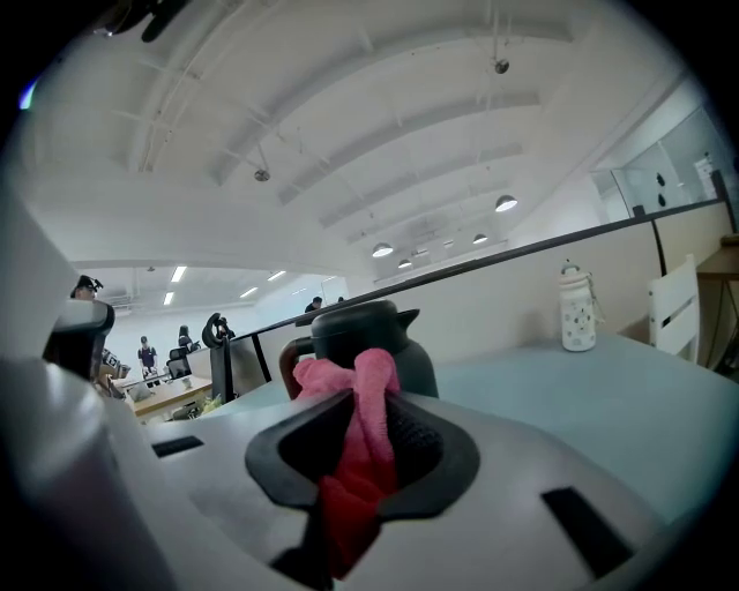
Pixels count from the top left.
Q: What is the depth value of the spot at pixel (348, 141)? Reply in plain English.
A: The distance from the camera to the spot at pixel (348, 141) is 92 inches.
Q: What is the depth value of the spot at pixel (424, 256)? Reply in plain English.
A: The distance from the camera to the spot at pixel (424, 256) is 249 inches.
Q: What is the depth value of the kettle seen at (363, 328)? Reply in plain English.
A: The distance from the camera to the kettle seen at (363, 328) is 6 inches.
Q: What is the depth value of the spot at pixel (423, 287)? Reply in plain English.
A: The distance from the camera to the spot at pixel (423, 287) is 18 inches.
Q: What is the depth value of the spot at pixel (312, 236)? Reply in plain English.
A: The distance from the camera to the spot at pixel (312, 236) is 164 inches.
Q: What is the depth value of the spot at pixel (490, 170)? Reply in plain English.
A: The distance from the camera to the spot at pixel (490, 170) is 128 inches.
